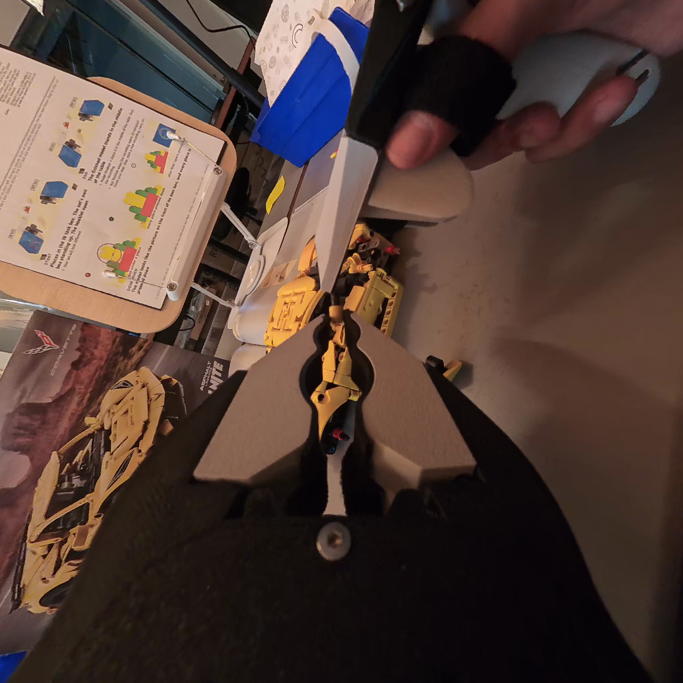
depth from camera for pixel (547, 228)
Answer:
about 165 millimetres
What depth does the camera see pixel (77, 280) at?
Answer:
about 396 millimetres
What distance is the small yellow lego sub-assembly at (341, 369) from the camera at?
Answer:
about 208 millimetres
Pixel (543, 425) closer than 180 millimetres to the lens? (Y/N)
Answer:
Y
